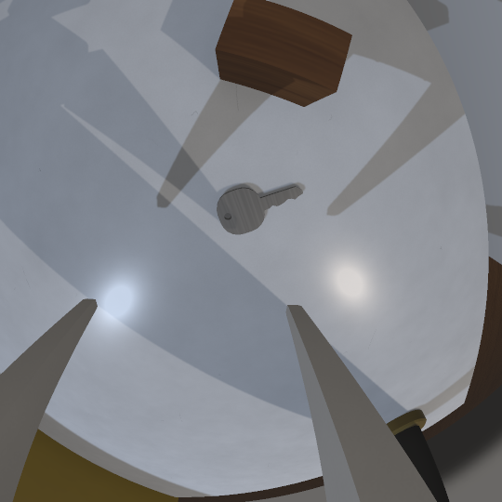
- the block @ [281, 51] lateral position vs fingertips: 37 mm right
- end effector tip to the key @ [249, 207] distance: 62 mm
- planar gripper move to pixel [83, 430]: 193 mm left, then 294 mm down
